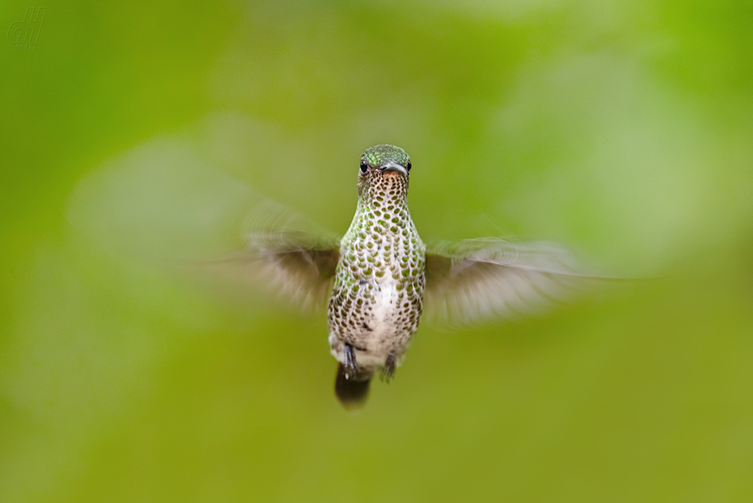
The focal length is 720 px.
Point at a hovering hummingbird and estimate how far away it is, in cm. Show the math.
Location: (403, 275)
Endpoints: (248, 259), (588, 275)
Size in pixels = √((588 − 248)² + (275 − 259)²) = 340 px
Actual size ≈ 9.2 cm
Depth = focal length × actual size / size in pixels = 720 × 9.2 / 340 = 19.5 cm
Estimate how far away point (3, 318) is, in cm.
28.2
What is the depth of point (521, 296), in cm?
20.4
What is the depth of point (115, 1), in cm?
27.6
